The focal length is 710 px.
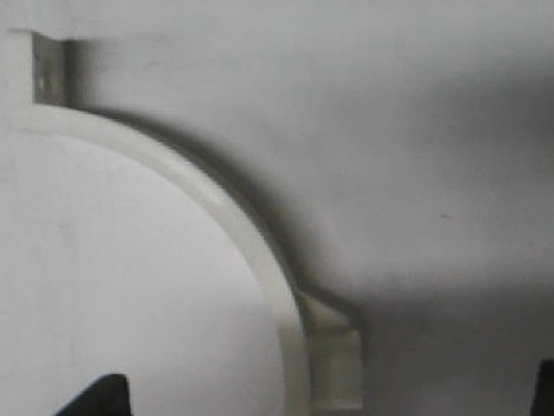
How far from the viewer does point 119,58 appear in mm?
175

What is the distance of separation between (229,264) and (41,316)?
47mm

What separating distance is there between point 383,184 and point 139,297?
0.066 meters

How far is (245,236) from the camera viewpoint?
0.514 ft

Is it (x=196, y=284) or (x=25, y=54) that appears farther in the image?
(x=196, y=284)

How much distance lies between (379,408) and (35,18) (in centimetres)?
12.5

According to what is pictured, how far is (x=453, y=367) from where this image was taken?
0.576ft

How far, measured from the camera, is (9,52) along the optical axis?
0.516 ft

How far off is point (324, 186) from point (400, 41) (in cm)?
4.0

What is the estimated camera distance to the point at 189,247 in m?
0.177

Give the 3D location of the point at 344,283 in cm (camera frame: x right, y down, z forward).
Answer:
(1.7, 1.9, 17.6)

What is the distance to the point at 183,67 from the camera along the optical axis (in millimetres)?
175

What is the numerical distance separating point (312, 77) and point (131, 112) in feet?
0.145

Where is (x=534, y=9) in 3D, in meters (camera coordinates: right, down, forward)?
(0.063, -0.048, 0.172)

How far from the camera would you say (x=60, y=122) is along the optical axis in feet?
0.510

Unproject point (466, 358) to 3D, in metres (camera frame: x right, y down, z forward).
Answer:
(0.047, 0.038, 0.175)

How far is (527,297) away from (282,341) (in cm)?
6.4

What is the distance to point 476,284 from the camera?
6.87 inches

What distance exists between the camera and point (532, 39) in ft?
0.564
